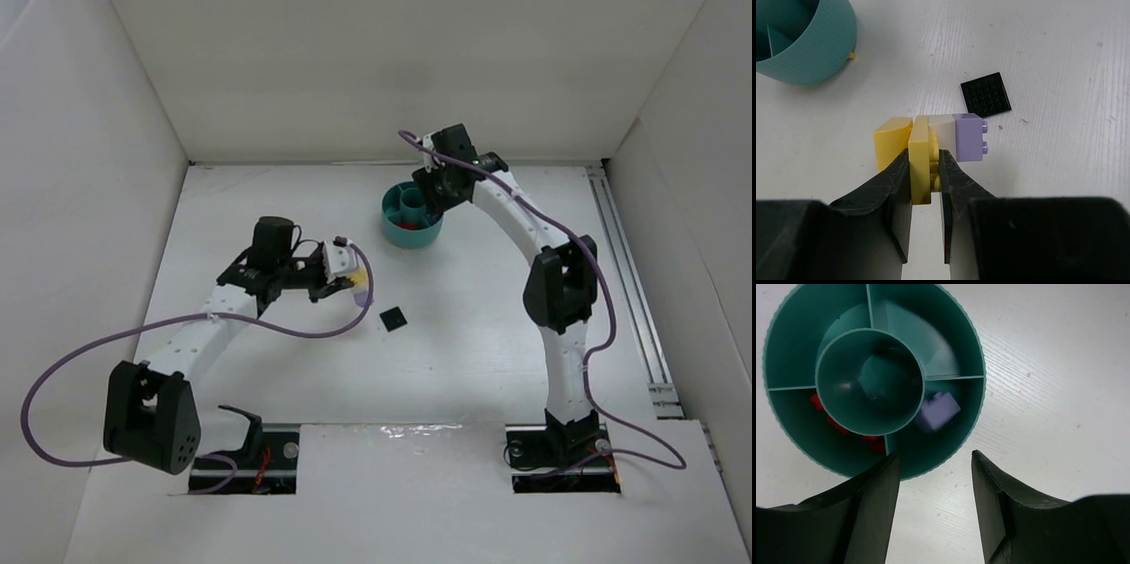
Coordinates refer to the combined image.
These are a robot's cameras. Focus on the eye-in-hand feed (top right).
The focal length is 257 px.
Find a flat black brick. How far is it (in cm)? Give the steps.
Location: (986, 94)
Edges: (966, 103), (1005, 90)
Size in pixels = sqrt((1005 - 966)**2 + (103 - 90)**2) = 41 px
Actual size ~ 4.7 cm
Distance = focal length * actual size / size in pixels = 257 * 4.7 / 41 = 29.5 cm
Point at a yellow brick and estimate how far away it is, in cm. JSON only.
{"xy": [921, 156], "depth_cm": 11.7}
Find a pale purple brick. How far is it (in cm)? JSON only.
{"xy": [971, 137], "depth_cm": 18.1}
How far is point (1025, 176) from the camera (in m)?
0.273
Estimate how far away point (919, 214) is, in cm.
11.2
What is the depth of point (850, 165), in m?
0.321
